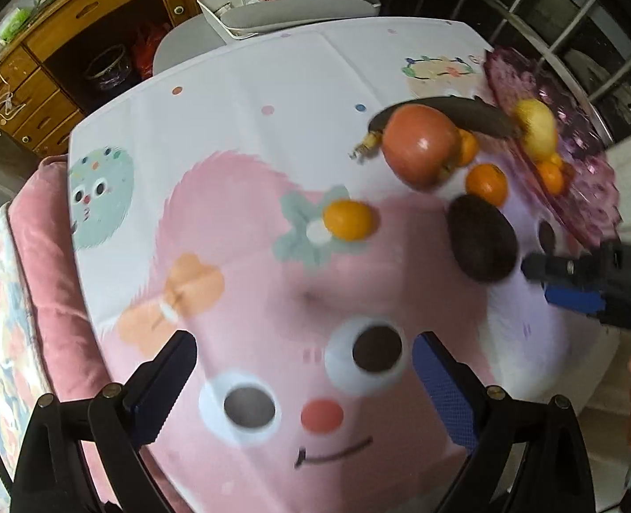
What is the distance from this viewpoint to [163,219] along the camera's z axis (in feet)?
0.677

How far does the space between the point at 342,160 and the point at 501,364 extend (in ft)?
0.810

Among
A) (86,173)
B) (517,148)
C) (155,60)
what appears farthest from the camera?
(155,60)

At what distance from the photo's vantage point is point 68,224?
0.198 meters

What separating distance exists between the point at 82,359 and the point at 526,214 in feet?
2.170

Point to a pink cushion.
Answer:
(46, 276)

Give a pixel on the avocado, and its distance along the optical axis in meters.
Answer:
(482, 242), 0.175 meters

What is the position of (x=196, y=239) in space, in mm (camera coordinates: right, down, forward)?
(-96, -14, 206)

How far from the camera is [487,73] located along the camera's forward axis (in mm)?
182

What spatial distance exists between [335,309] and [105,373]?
16.44 inches

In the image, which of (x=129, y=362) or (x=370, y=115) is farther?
(x=370, y=115)

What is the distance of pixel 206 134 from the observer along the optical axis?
0.729 feet

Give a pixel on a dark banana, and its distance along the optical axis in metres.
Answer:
(449, 112), 0.191 metres

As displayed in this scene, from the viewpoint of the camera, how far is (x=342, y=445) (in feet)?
0.612

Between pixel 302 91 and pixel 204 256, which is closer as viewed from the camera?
pixel 204 256

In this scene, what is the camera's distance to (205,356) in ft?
0.628

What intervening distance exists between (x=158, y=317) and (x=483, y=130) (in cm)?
31.0

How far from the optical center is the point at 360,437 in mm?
189

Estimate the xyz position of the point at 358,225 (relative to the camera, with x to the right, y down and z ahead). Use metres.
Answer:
(0.031, -0.022, 0.192)

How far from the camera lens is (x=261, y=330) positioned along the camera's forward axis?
19.8 centimetres
